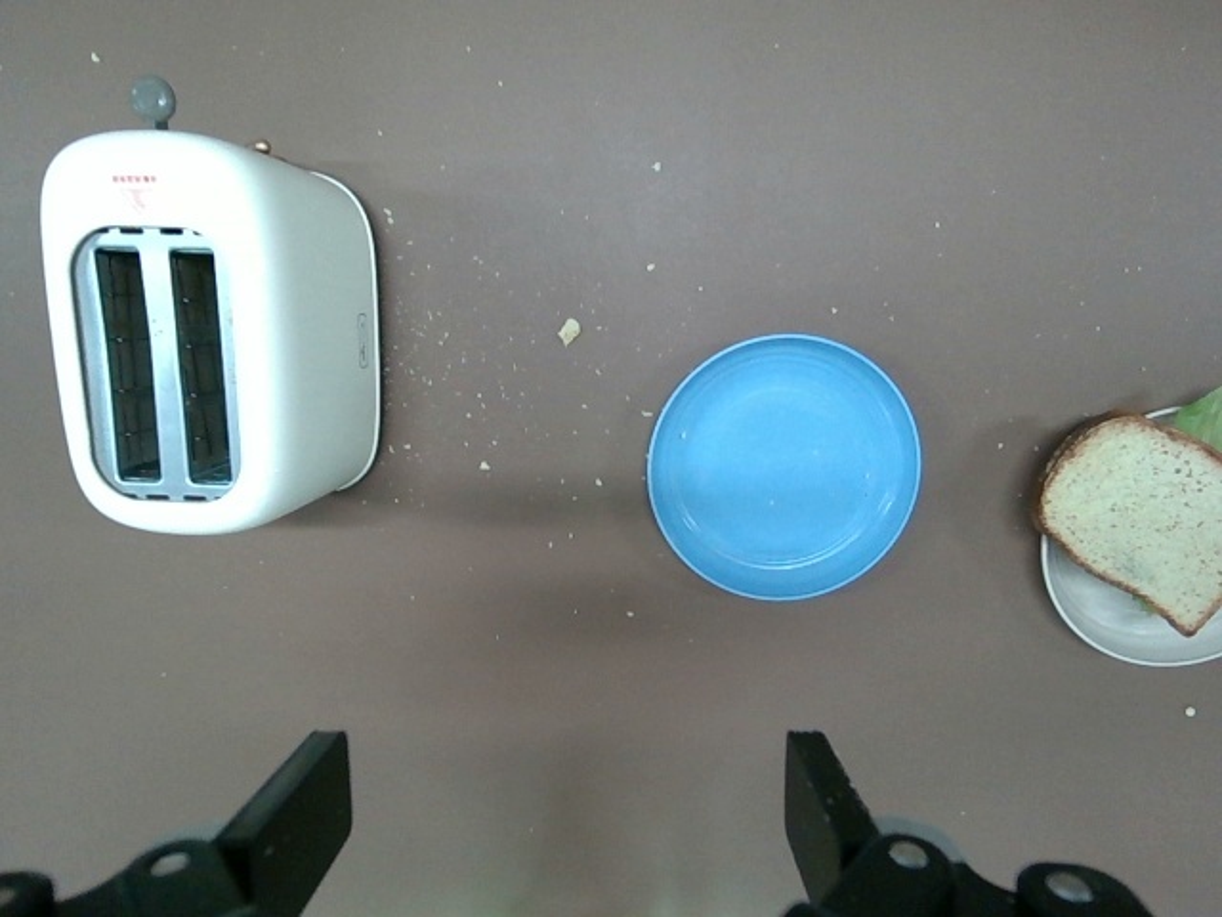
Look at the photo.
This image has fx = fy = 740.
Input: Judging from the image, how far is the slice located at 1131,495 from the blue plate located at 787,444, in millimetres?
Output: Approximately 234 mm
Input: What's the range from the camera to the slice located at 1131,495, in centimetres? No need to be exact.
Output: Approximately 50 cm
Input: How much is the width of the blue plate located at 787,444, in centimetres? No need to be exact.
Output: Approximately 20 cm
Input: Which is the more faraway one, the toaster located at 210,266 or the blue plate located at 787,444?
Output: The blue plate
